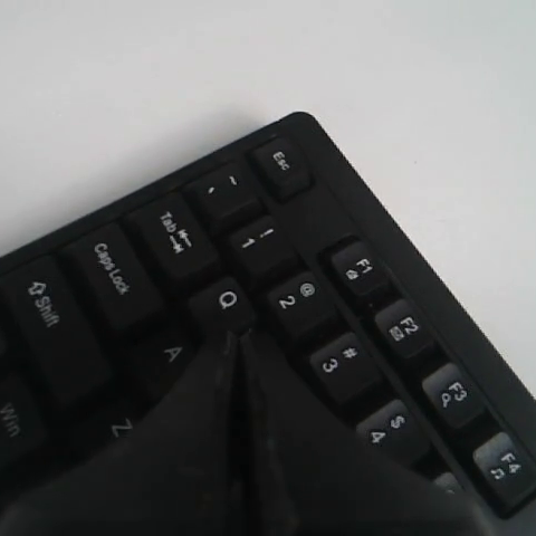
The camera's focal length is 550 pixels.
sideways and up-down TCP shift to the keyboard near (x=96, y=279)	left: 4 centimeters, up: 2 centimeters
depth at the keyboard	14 centimeters
